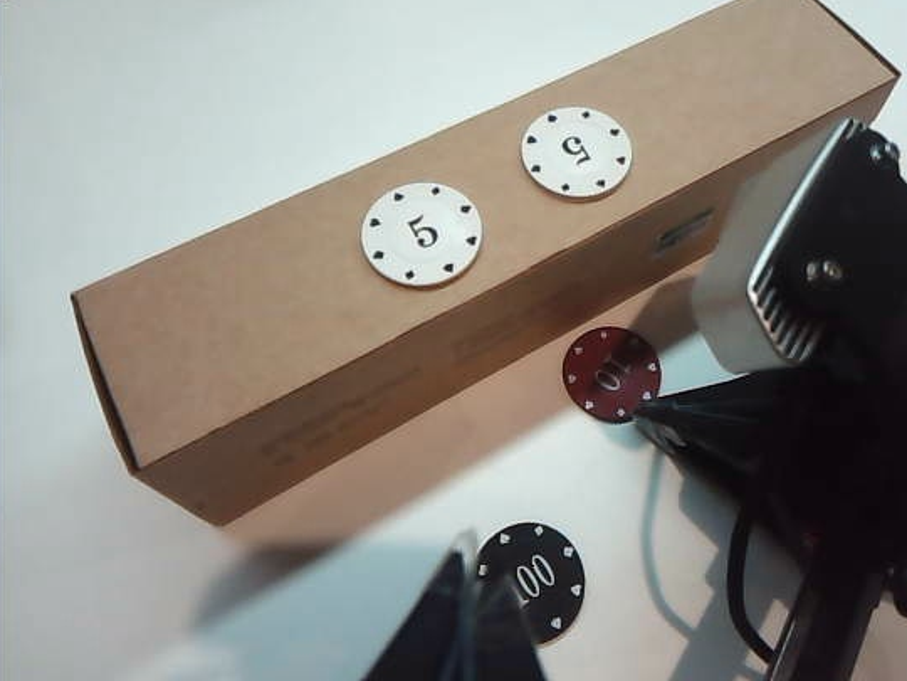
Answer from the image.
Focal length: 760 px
How far is the red chip from the end of the gripper fingers? Tell me briefly.
Distance is 20.7 cm.
